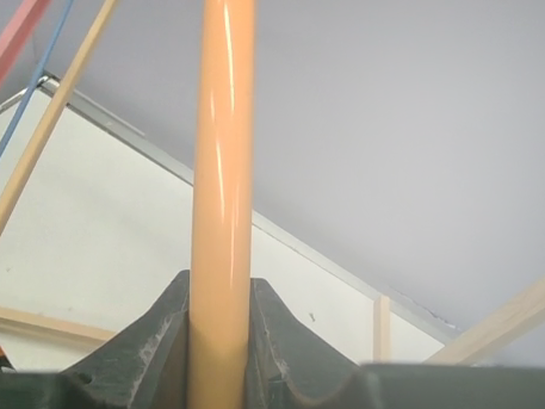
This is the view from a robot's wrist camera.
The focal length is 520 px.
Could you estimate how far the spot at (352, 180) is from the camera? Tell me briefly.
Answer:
Approximately 24.2 in.
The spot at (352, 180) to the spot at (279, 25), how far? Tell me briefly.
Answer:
About 7.7 in, straight-line.
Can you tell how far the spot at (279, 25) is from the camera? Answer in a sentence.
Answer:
It's 20.8 in away.
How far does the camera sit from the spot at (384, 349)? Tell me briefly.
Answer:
25.0 in.
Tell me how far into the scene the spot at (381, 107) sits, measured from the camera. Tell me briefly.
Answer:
Looks like 20.9 in.
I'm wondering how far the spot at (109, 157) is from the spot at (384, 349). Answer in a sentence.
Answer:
My estimate is 17.6 in.
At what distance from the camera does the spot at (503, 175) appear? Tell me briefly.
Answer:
About 20.0 in.
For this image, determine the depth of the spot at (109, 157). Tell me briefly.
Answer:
28.2 in.
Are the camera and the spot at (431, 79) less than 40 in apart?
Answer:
yes
